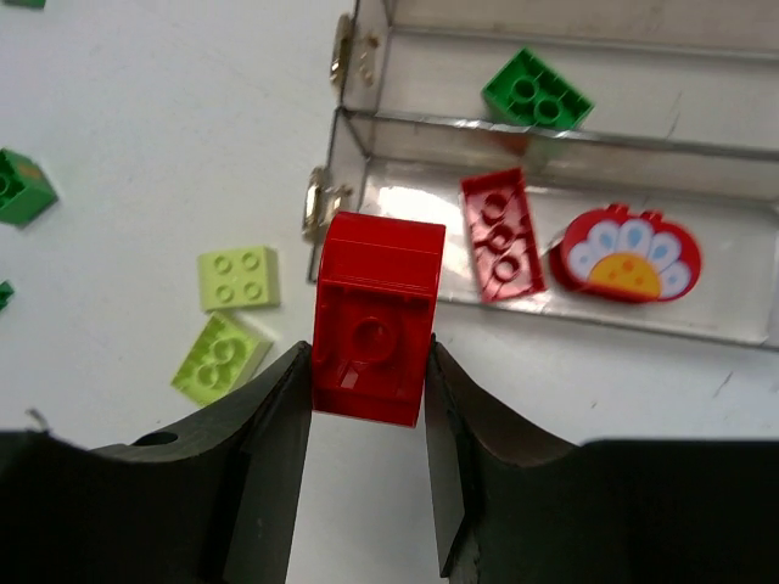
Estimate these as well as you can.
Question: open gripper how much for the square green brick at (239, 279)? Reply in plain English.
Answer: Approximately 0.043 m.

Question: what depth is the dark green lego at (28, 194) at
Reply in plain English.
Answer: 0.282 m.

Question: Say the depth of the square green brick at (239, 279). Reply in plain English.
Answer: Looks like 0.260 m.

